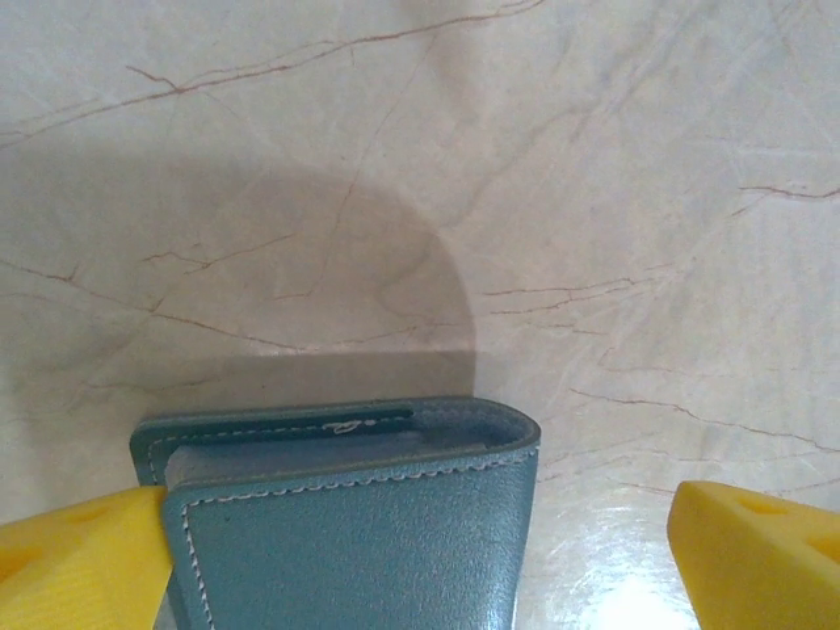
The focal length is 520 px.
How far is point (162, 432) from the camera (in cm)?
10.2
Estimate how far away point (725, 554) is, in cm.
7.7
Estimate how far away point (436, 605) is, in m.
0.10
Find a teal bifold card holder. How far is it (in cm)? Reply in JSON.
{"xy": [362, 515], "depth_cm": 9.1}
